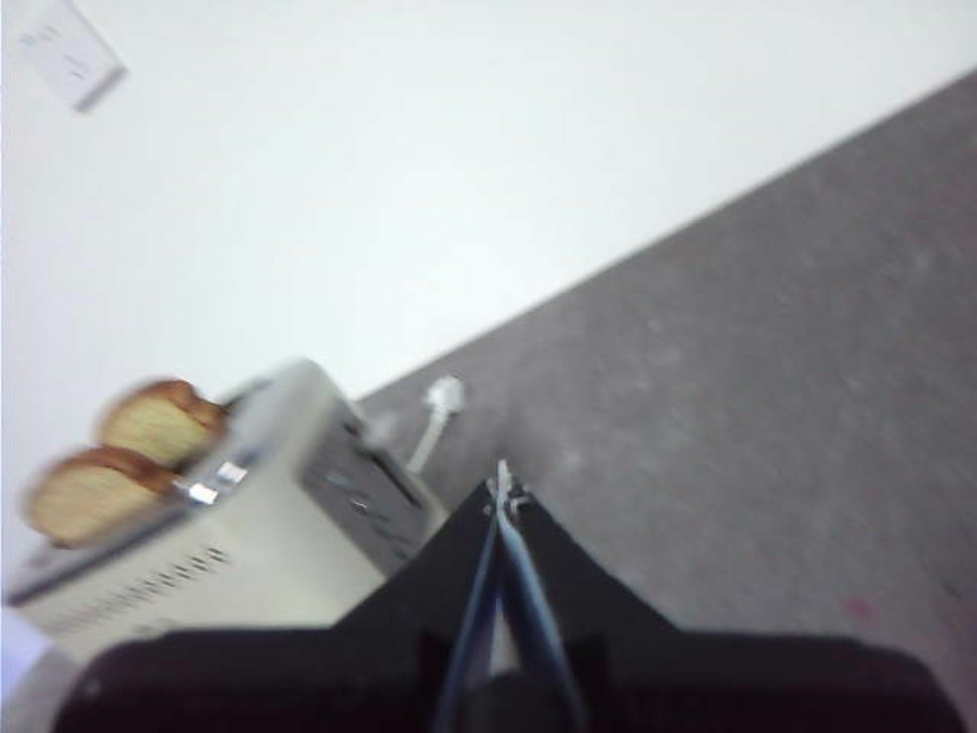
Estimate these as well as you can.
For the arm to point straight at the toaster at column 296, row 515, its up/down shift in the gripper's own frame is 15.1 cm down.
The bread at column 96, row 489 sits 37.2 cm from the gripper's fingertips.
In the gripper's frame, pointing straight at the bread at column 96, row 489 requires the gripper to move down.
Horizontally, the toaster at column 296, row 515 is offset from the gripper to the left.
